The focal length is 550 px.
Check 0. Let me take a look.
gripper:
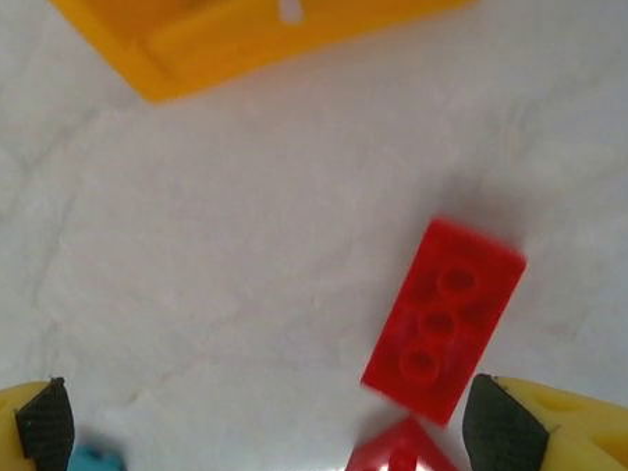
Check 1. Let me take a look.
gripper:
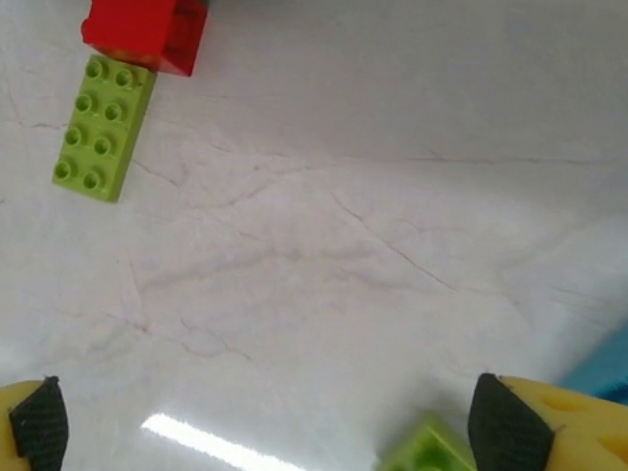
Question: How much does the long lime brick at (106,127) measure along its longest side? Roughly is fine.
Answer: about 6 cm

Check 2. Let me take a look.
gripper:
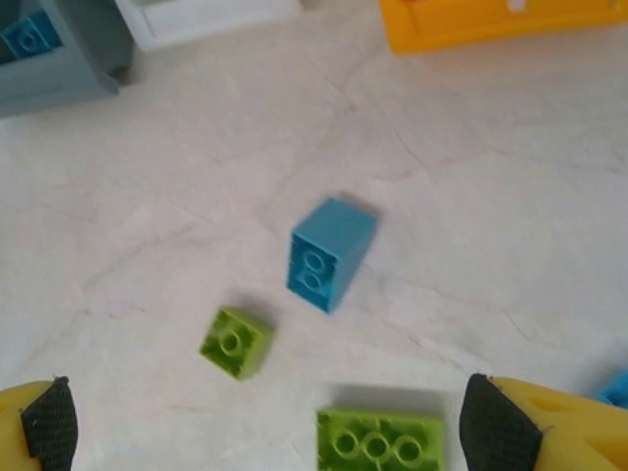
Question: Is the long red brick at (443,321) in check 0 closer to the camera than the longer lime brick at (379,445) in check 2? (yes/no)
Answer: yes

